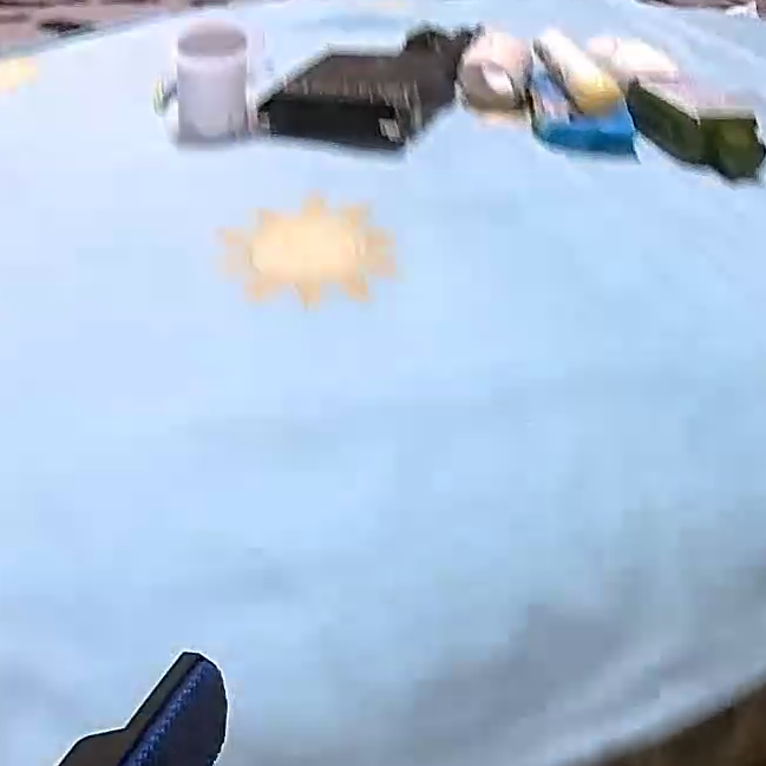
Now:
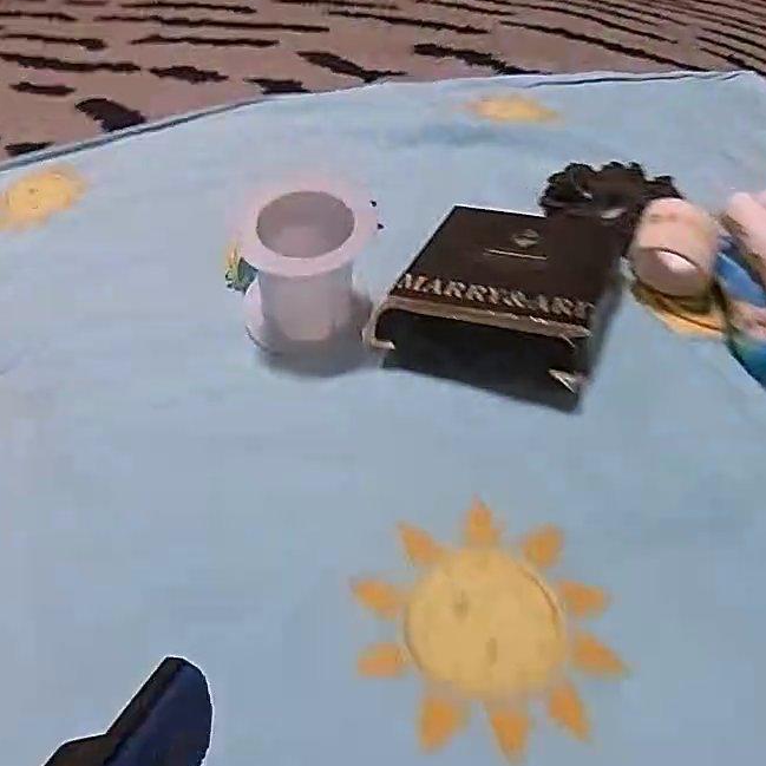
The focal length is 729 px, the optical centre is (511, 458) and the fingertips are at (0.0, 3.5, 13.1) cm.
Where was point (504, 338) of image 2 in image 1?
[348, 113]
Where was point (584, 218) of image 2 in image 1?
[431, 58]
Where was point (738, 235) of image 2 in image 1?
[546, 58]
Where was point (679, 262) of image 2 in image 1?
[498, 79]
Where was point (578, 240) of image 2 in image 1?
[420, 63]
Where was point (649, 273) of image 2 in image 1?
[475, 86]
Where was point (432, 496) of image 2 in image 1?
[283, 193]
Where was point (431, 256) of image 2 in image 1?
[304, 74]
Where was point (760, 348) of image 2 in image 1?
[554, 126]
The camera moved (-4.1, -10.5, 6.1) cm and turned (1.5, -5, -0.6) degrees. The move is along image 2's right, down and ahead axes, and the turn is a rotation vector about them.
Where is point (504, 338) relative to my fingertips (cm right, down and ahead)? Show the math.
Same point in image 1: (348, 113)
Lens distortion: too large to triangulate
Depth ≈ 22.7 cm
Right of the camera = (x - centre x) · depth / focal length = (504 - 511) · 22.7 / 729 = -0.2 cm
Down from the camera = (y - centre y) · depth / focal length = (338 - 458) · 22.7 / 729 = -3.7 cm
From the fingertips = (right, down, depth) - fingertips = (-0.2, -3.7, 22.7) - (0.0, 3.5, 13.1) = (-0.2, -7.2, 9.6) cm
Between the fingers? no
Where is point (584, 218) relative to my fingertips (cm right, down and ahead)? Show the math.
Same point in image 1: (431, 58)
Lens distortion: too large to triangulate
Depth ≈ 29.6 cm
Right of the camera ≈ 3.1 cm
Down from the camera ≈ -10.1 cm
From the fingertips = (right, down, depth) - fingertips = (3.1, -10.1, 29.6) - (0.0, 3.5, 13.1) = (3.1, -13.6, 16.5) cm
Between the fingers? no
